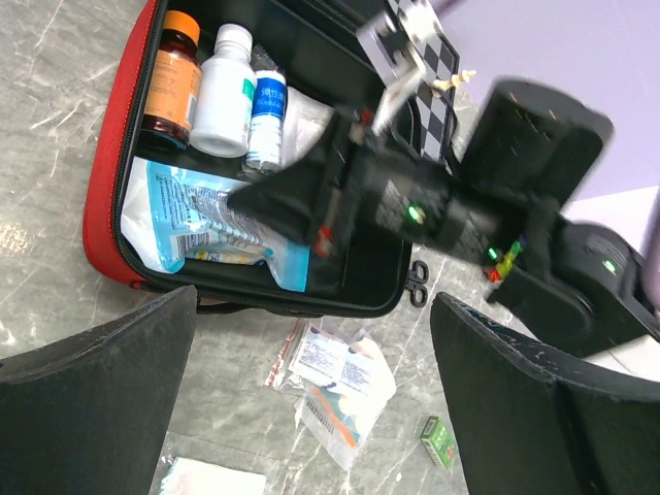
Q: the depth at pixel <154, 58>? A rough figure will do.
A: Around 9 inches
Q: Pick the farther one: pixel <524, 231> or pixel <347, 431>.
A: Pixel <347, 431>
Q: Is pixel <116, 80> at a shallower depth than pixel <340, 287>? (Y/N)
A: Y
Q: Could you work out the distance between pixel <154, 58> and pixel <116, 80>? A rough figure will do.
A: Around 3 inches
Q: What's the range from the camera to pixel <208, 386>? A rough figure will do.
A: Around 13 inches
